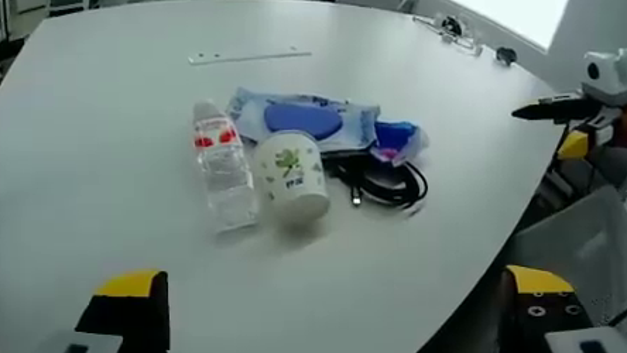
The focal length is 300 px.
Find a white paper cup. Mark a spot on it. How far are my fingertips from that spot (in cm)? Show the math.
Where the fingertips would meet: at (328, 258), depth ≈ 12.4 cm
White paper cup: at (295, 178), depth ≈ 27.6 cm
Ahead = object depth - fingertip depth = 27.6 - 12.4 = 15.2 cm
Right of the fingertips ≈ -3.3 cm
Down from the fingertips ≈ -1.8 cm
Distance = sqrt(ahead^2 + right^2 + down^2) = sqrt(15.2^2 + (-3.3)^2 + (-1.8)^2) = 15.7 cm
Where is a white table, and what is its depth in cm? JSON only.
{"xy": [86, 133], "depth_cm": 30.3}
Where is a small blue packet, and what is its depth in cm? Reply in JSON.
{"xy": [394, 140], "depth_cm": 40.2}
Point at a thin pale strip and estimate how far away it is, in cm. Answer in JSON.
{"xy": [249, 57], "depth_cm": 59.7}
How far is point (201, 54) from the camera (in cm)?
56.0
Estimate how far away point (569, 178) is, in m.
1.336
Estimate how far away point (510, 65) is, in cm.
148.4
